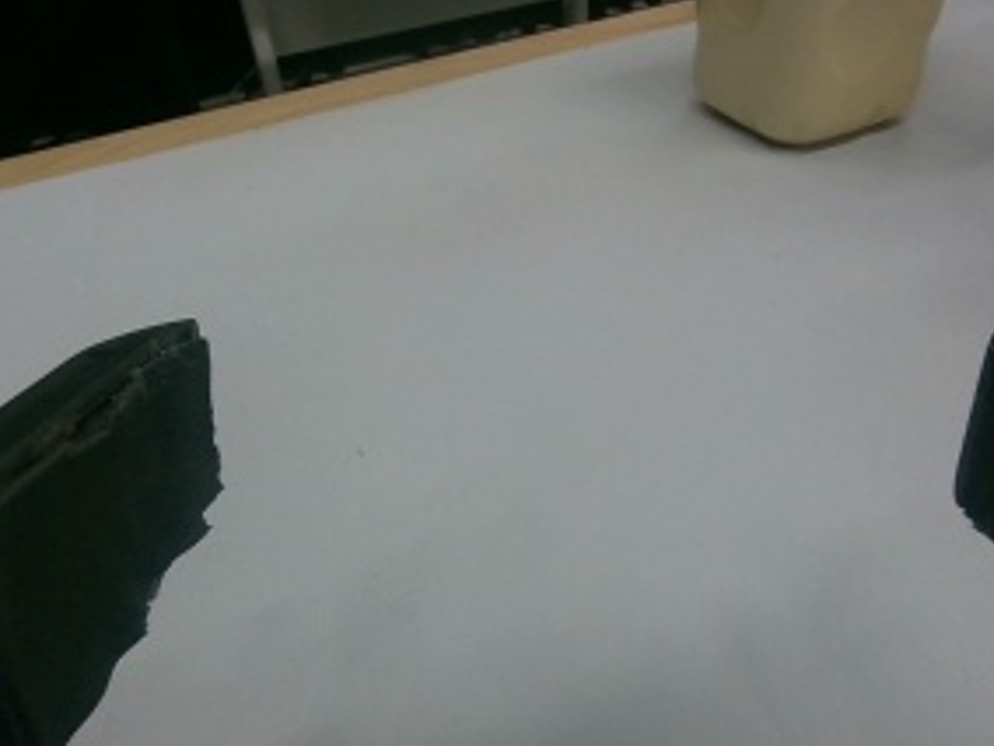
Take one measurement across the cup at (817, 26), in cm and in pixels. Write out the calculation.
Physical span ≈ 9.7 cm
Endpoints: (698, 26), (932, 26)
Apparent span = 932 − 698 = 234 px
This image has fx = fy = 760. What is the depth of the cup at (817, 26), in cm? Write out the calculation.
Distance from the camera = focal length × physical span ÷ apparent span = 760 × 9.7 ÷ 234 = 31.5 cm
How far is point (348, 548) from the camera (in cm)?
18.9
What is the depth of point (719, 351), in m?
0.237
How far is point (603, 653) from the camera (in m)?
0.164
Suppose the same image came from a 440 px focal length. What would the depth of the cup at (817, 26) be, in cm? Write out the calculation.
Distance from the camera = focal length × physical span ÷ apparent span = 440 × 9.7 ÷ 234 = 18.2 cm
